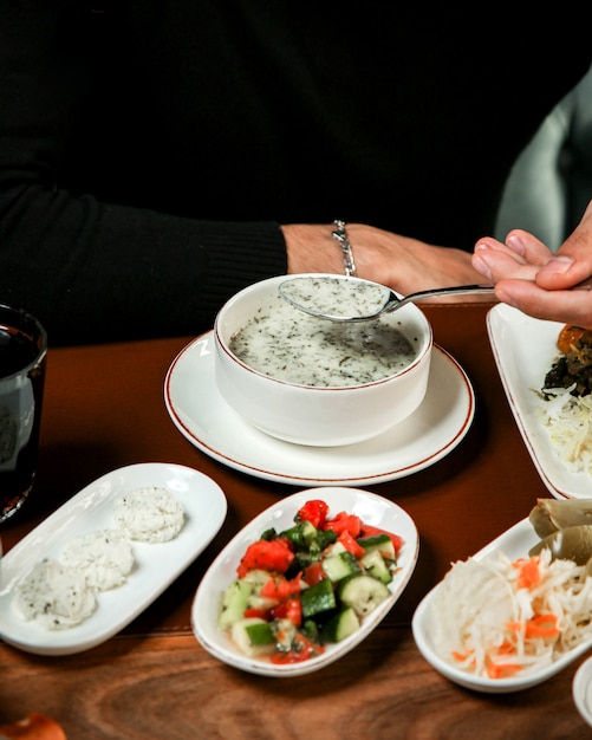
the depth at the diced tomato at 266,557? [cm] 65.6 centimetres
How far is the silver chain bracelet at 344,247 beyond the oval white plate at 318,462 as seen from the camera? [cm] 20.1 centimetres
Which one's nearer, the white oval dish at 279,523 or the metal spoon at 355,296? the white oval dish
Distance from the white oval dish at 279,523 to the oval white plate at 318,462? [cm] 5.9 centimetres
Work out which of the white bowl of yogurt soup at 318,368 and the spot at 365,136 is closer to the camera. the white bowl of yogurt soup at 318,368
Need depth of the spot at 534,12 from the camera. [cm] 110.4 centimetres
